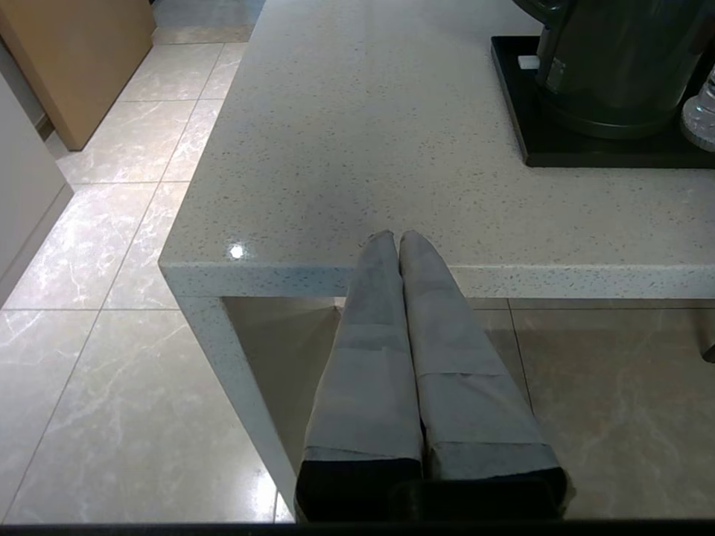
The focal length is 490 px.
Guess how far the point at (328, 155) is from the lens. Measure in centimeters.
That's 46.2 centimeters.
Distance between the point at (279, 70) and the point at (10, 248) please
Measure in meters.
Approximately 1.311 meters.
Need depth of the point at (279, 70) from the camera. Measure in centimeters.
Roughly 57.9 centimeters.
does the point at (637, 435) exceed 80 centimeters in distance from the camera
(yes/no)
Yes.
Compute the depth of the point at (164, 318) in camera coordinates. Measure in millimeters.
The camera is 1380 millimeters from the point at (164, 318).
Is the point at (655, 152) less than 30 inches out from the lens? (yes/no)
Yes.
